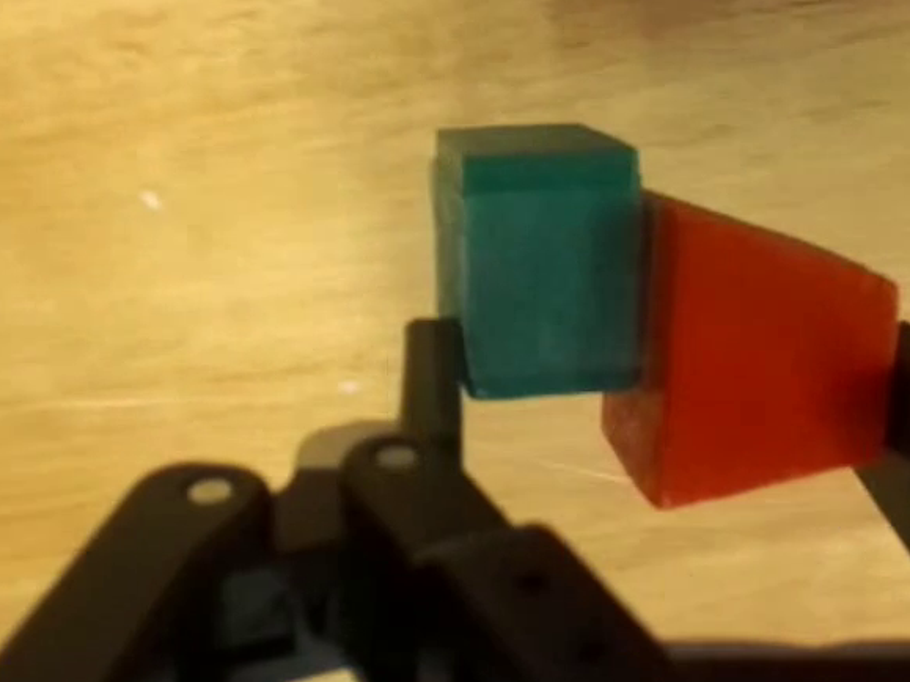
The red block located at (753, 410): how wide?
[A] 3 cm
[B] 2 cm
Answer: [A] 3 cm
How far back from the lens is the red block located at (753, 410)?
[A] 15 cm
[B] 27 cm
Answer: [A] 15 cm
